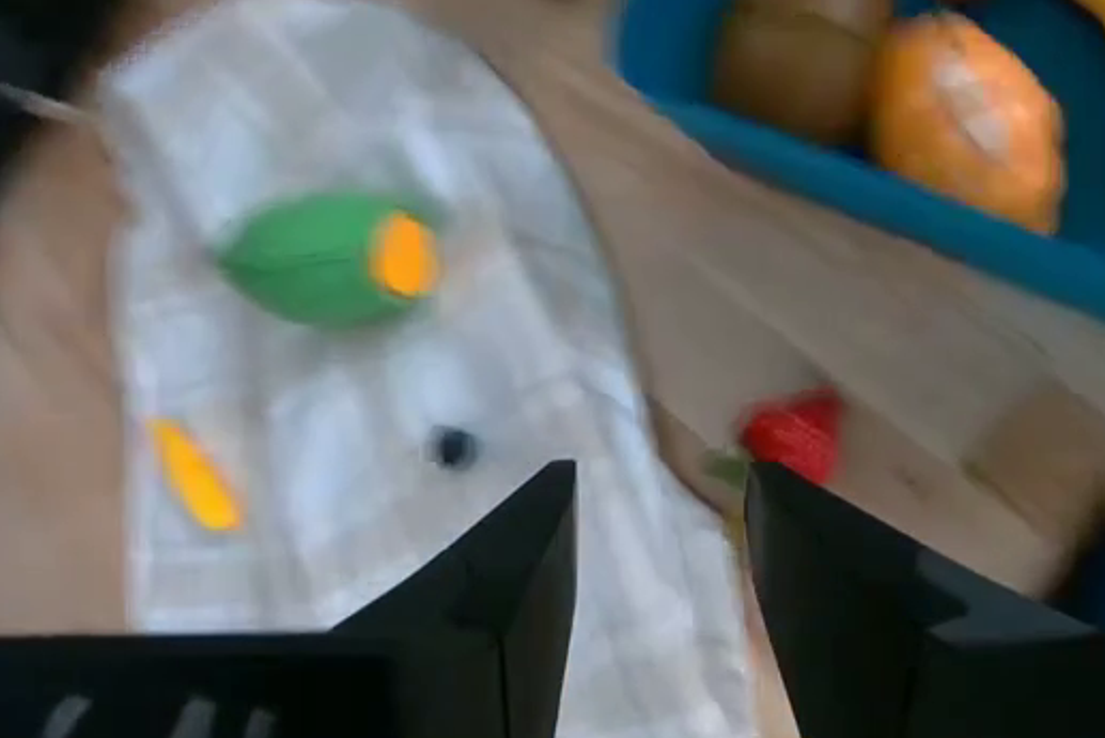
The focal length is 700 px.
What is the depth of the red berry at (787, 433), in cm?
20.6
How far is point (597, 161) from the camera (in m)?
0.262
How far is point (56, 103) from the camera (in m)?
0.375
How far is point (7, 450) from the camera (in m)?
0.377
